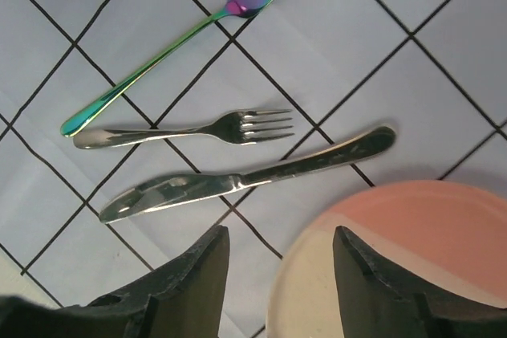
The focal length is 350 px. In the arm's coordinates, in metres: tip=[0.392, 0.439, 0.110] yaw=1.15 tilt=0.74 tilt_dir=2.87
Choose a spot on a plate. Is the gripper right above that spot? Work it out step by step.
Plate: at (446, 229)
Spot straight below the gripper: (300, 194)
Offset right in the picture ≈ 0.096 m
Offset up in the picture ≈ -0.019 m
Picture right, in the arm's axes = (cos(yaw), sin(yaw)) = (cos(1.15), sin(1.15)) = (0.408, 0.913)
Picture up, in the arm's axes = (-sin(yaw), cos(yaw)) = (-0.913, 0.408)
Move = offset right · picture right + offset up · picture up = 0.096 · (0.408, 0.913) + (-0.019) · (-0.913, 0.408) = (0.057, 0.080) m
Goal = tip + move = (0.392, 0.439) + (0.057, 0.080) = (0.449, 0.519) m
Distance to move = √(0.057² + 0.080²) = 0.098 m
Lined up (within 0.02 m)? 0.098 ≥ 0.02, so no
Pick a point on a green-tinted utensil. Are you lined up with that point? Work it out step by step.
Green-tinted utensil: at (87, 116)
Spot straight below the gripper: (300, 194)
Offset right in the picture ≈ -0.156 m
Offset up in the picture ≈ 0.055 m
Picture right, in the arm's axes = (cos(yaw), sin(yaw)) = (cos(1.15), sin(1.15)) = (0.408, 0.913)
Picture up, in the arm's axes = (-sin(yaw), cos(yaw)) = (-0.913, 0.408)
Move = offset right · picture right + offset up · picture up = -0.156 · (0.408, 0.913) + 0.055 · (-0.913, 0.408) = (-0.114, -0.120) m
Goal = tip + move = (0.392, 0.439) + (-0.114, -0.120) = (0.278, 0.319) m
Distance to move = √((-0.114)² + (-0.120)²) = 0.166 m
Lined up (within 0.02 m)? 0.166 ≥ 0.02, so no
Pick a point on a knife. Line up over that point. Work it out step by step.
Knife: at (172, 190)
Spot straight below the gripper: (300, 194)
Offset right in the picture ≈ -0.094 m
Offset up in the picture ≈ 0.002 m
Picture right, in the arm's axes = (cos(yaw), sin(yaw)) = (cos(1.15), sin(1.15)) = (0.408, 0.913)
Picture up, in the arm's axes = (-sin(yaw), cos(yaw)) = (-0.913, 0.408)
Move = offset right · picture right + offset up · picture up = -0.094 · (0.408, 0.913) + 0.002 · (-0.913, 0.408) = (-0.040, -0.085) m
Goal = tip + move = (0.392, 0.439) + (-0.040, -0.085) = (0.352, 0.354) m
Distance to move = √((-0.040)² + (-0.085)²) = 0.094 m
Lined up already (within 0.02 m)? 0.094 ≥ 0.02, so no
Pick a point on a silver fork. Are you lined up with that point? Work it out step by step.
Silver fork: at (241, 128)
Spot straight below the gripper: (300, 194)
Offset right in the picture ≈ -0.042 m
Offset up in the picture ≈ 0.046 m
Picture right, in the arm's axes = (cos(yaw), sin(yaw)) = (cos(1.15), sin(1.15)) = (0.408, 0.913)
Picture up, in the arm's axes = (-sin(yaw), cos(yaw)) = (-0.913, 0.408)
Move = offset right · picture right + offset up · picture up = -0.042 · (0.408, 0.913) + 0.046 · (-0.913, 0.408) = (-0.059, -0.020) m
Goal = tip + move = (0.392, 0.439) + (-0.059, -0.020) = (0.333, 0.419) m
Distance to move = √((-0.059)² + (-0.020)²) = 0.062 m
Lined up (within 0.02 m)? 0.062 ≥ 0.02, so no
